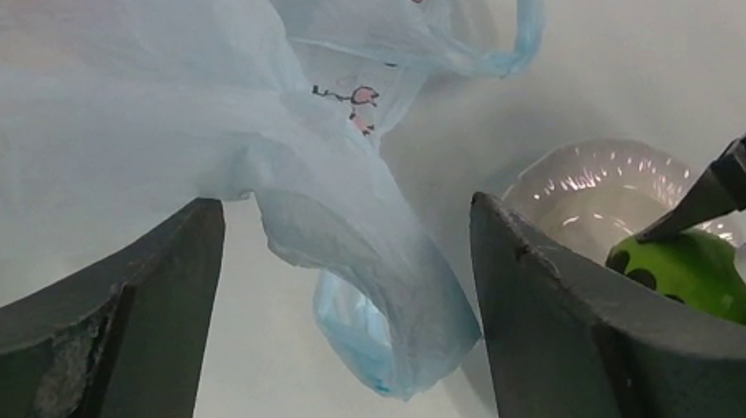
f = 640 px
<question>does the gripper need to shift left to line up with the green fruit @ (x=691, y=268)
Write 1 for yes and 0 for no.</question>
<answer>0</answer>
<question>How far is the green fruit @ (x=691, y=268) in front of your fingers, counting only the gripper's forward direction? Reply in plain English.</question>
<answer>Roughly 6.9 cm ahead of the tips.</answer>
